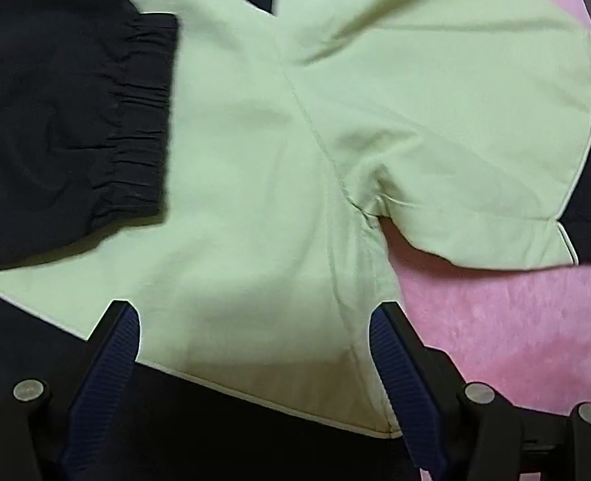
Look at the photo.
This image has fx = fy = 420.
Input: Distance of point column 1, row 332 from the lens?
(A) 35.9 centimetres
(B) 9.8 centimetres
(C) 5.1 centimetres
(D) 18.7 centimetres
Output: (D) 18.7 centimetres
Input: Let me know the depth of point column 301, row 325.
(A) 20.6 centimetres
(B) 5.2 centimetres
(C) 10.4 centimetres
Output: (A) 20.6 centimetres
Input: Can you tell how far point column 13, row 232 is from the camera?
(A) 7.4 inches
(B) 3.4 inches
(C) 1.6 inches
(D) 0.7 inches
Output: (A) 7.4 inches
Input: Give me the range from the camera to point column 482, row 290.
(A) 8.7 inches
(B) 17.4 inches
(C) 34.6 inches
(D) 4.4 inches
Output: (A) 8.7 inches
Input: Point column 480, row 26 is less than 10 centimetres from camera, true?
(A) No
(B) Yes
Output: (A) No
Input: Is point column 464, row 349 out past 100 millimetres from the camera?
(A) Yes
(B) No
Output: (A) Yes
